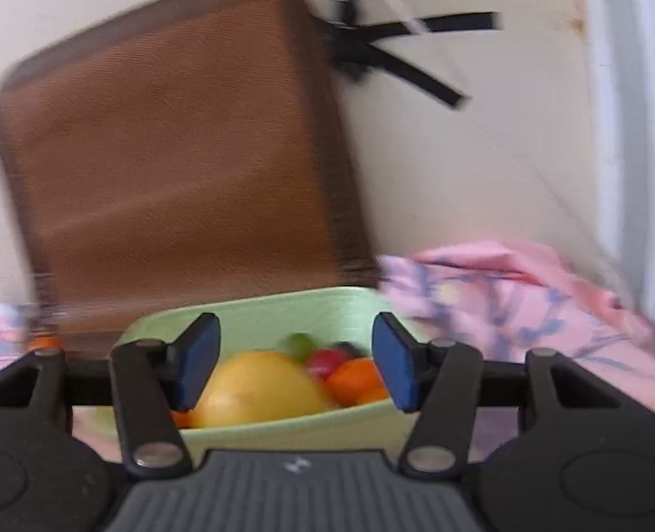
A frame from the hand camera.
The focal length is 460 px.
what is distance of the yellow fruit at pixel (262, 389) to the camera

20.1 centimeters, roughly.

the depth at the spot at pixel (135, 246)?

Depth: 43.2 centimeters.

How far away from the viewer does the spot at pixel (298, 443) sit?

The spot at pixel (298, 443) sits about 19.0 centimeters away.

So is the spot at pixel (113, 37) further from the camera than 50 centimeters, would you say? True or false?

false

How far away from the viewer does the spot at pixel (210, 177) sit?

40.8 centimeters or so.

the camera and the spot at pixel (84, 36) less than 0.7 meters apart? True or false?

true

